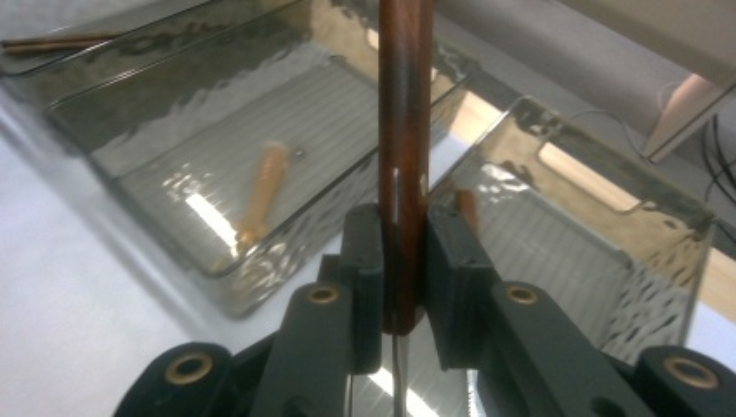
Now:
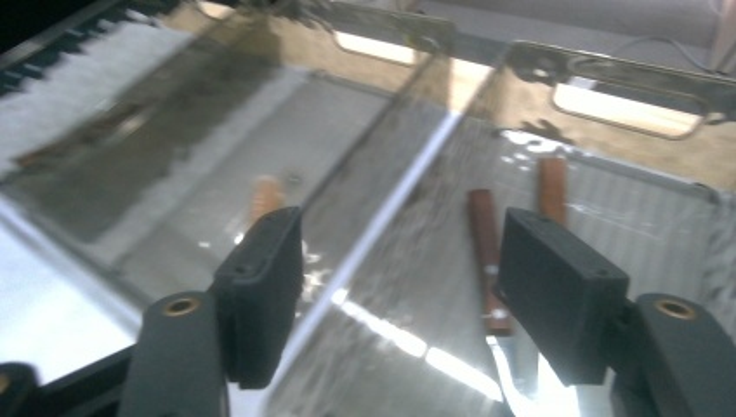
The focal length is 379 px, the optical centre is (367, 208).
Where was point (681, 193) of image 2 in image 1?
[608, 256]
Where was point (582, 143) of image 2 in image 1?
[548, 194]
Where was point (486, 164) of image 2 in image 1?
[469, 188]
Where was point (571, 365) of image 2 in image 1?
on the gripper
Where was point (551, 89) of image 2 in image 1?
[539, 144]
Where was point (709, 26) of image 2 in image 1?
[652, 119]
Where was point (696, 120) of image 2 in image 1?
[636, 203]
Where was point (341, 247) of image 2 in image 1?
[334, 227]
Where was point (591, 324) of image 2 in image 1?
on the gripper
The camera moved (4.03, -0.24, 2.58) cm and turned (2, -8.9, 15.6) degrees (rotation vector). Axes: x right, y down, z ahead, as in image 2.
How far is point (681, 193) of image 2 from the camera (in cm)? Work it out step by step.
In image 1: (608, 256)
Lens distortion: small
Without the rotation = (608, 256) rotated by (-2, 8.9, -15.6) degrees = (707, 192)
Disparity in x = 707 - 681 = 26 px
Pixels from centre = 707 - 367 = 340 px
Depth = (focal length * move right - pixels from centre * move ahead) / disparity = (379 * 4.03 - 340 * 2.58) / 26 = (1527.37 - 877.2) / 26 = 650.17 / 26 = 25.0 cm
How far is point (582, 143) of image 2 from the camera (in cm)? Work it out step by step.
In image 1: (548, 194)
Lens distortion: small
Without the rotation = (548, 194) rotated by (-2, 8.9, -15.6) degrees = (615, 146)
Disparity in x = 615 - 582 = 33 px
Pixels from centre = 615 - 367 = 248 px
Depth = (focal length * move right - pixels from centre * move ahead) / disparity = (379 * 4.03 - 248 * 2.58) / 33 = (1527.37 - 639.84) / 33 = 887.53 / 33 = 26.9 cm
